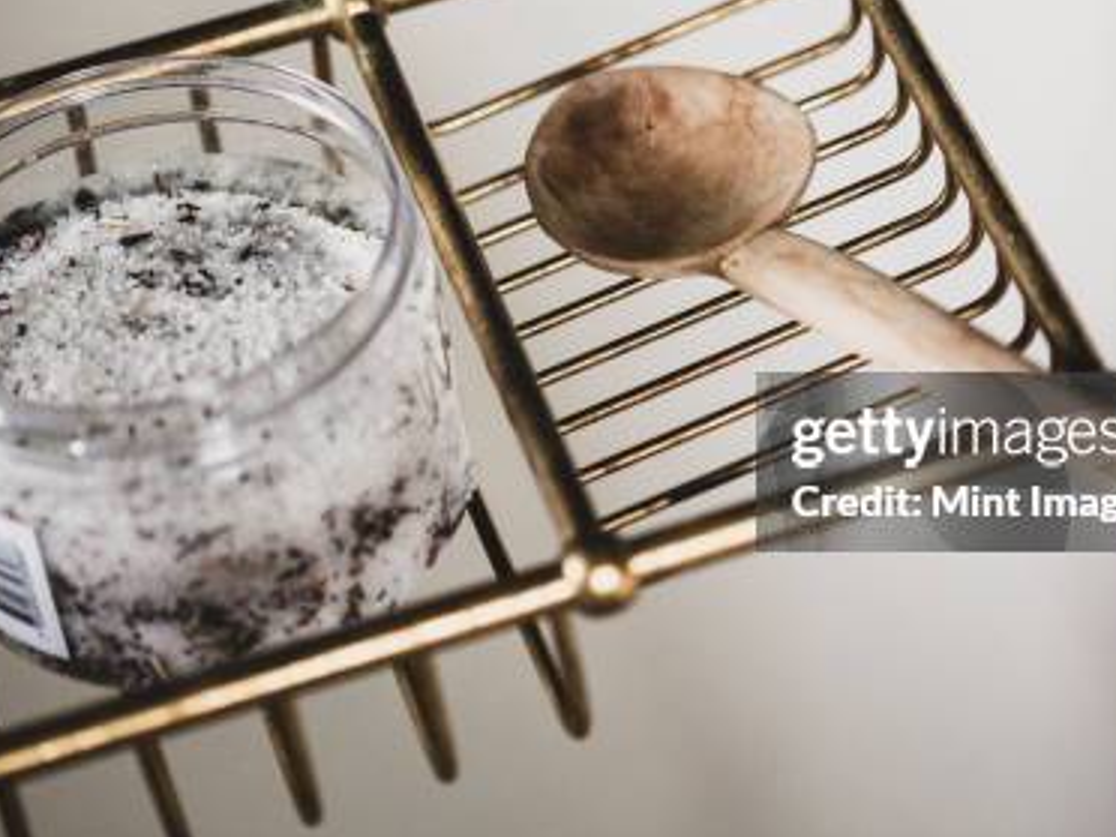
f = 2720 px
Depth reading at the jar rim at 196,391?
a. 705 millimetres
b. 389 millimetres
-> b.
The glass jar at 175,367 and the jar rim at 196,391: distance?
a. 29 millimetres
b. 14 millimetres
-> a.
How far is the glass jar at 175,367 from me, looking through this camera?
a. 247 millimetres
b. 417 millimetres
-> b.
